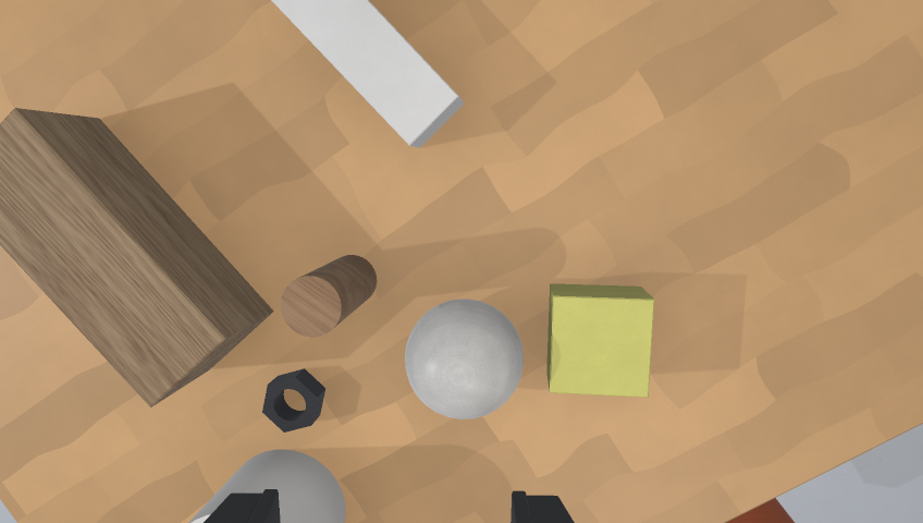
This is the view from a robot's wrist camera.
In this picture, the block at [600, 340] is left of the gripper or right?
right
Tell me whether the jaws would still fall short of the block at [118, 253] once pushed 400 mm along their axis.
no
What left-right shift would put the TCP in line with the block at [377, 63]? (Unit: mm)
32 to the left
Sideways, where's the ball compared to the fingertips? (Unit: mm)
14 to the right
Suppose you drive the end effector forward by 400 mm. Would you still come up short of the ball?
no
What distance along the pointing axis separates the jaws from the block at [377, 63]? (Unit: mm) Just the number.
253
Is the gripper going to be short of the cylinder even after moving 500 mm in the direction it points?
no
